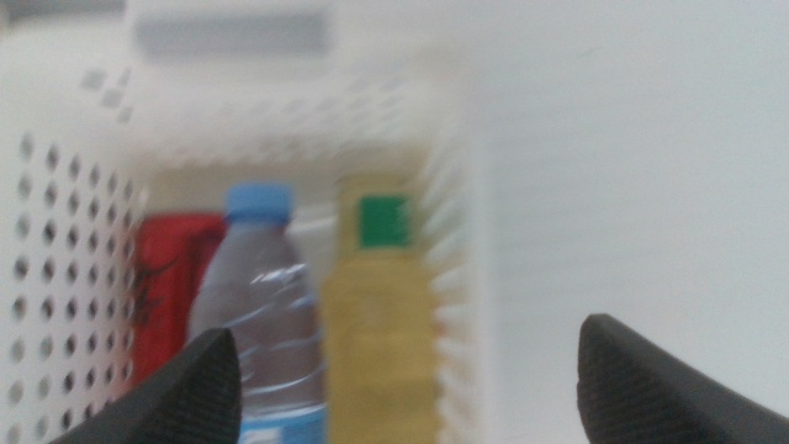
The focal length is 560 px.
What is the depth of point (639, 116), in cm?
34.6
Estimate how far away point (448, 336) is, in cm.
28.5
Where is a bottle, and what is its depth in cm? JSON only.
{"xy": [255, 300], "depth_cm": 23.0}
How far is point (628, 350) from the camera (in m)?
0.099
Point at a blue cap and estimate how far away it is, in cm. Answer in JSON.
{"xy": [259, 201], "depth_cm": 24.6}
